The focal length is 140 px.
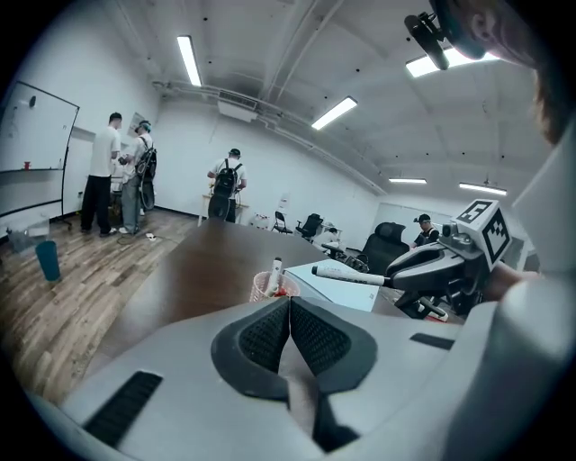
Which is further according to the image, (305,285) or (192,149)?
(192,149)

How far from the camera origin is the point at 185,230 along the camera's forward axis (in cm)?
233.2

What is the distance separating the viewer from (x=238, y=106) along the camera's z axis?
7.823 ft

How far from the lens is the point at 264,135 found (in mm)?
3314

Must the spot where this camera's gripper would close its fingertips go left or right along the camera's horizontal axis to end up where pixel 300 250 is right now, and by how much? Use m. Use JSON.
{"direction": "right", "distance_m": 0.060}

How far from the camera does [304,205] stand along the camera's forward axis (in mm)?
4182

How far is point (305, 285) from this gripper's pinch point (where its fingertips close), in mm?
235

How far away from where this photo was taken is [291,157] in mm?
3704

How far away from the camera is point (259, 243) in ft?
2.398

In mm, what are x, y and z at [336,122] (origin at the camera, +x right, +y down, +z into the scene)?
(1314, -3015, 3109)

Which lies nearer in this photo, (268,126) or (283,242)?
(283,242)

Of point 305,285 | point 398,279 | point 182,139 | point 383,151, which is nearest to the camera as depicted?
point 398,279

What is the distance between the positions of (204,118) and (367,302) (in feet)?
15.222

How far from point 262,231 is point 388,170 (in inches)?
229.02

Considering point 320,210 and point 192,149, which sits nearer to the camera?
point 192,149

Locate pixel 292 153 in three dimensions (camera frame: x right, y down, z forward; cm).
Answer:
(11.2, -224.4, 369.7)

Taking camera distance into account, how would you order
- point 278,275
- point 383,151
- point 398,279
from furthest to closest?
point 383,151, point 278,275, point 398,279

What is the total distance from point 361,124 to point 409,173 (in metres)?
2.790

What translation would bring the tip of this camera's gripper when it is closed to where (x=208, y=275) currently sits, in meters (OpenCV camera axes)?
(-0.229, 0.072, 0.221)

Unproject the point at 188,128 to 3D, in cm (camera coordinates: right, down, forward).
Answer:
(-264.2, -266.9, 258.8)

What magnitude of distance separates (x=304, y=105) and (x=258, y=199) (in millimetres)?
2779

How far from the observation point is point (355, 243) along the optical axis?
5338mm

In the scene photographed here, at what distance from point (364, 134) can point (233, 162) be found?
12.118 ft

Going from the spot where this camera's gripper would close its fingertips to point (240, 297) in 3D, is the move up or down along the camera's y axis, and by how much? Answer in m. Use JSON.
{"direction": "down", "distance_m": 0.110}

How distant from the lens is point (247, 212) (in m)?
3.665

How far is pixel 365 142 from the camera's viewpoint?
11.491 feet

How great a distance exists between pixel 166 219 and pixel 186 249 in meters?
3.169
